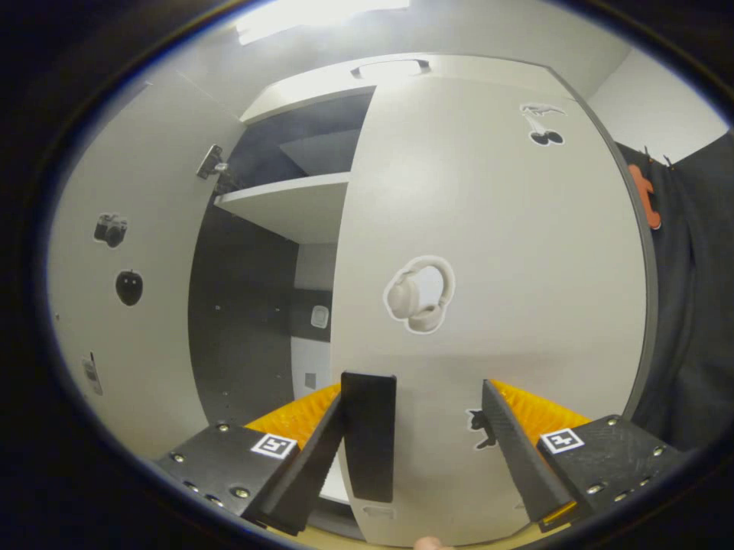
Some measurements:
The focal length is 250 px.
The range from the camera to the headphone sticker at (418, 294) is 0.160 metres.
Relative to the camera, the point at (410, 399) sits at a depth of 0.148 metres.
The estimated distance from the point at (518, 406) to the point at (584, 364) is 0.083 metres.
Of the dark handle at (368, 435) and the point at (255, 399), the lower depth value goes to the dark handle at (368, 435).
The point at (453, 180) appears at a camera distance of 0.168 metres.
